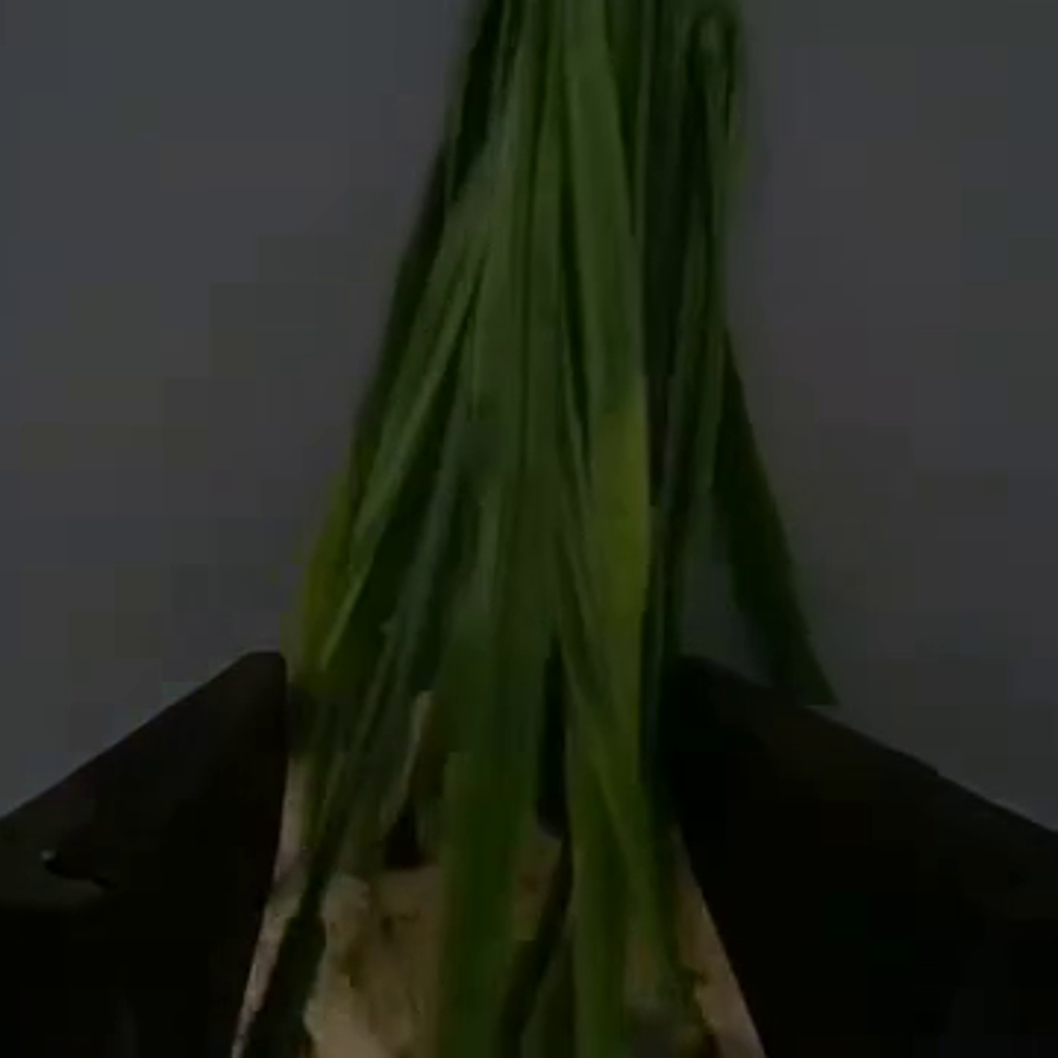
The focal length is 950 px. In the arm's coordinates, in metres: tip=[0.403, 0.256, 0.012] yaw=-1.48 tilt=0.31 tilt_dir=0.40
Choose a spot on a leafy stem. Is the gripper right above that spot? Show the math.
Leafy stem: pixel (530, 589)
Spot straight below the gripper: (490, 703)
Gap right in the image ≈ 0.004 m
Gap up in the image ≈ 0.015 m
Image right, in the arm's axes = (cos(yaw), sin(yaw)) = (cos(-1.48), sin(-1.48)) = (0.091, -0.996)
Image up, in the arm's axes = (-sin(yaw), cos(yaw)) = (0.996, 0.091)
Move = gap right * image right + gap up * image up = 0.004 * (0.091, -0.996) + 0.015 * (0.996, 0.091) = (0.015, -0.003) m
New position = tip + move = (0.403, 0.256) + (0.015, -0.003) = (0.418, 0.253) m
Length of the move = sqrt(0.015^2 + (-0.003)^2) = 0.015 m
Lined up (within 0.02 m)? 0.015 < 0.02, so yes
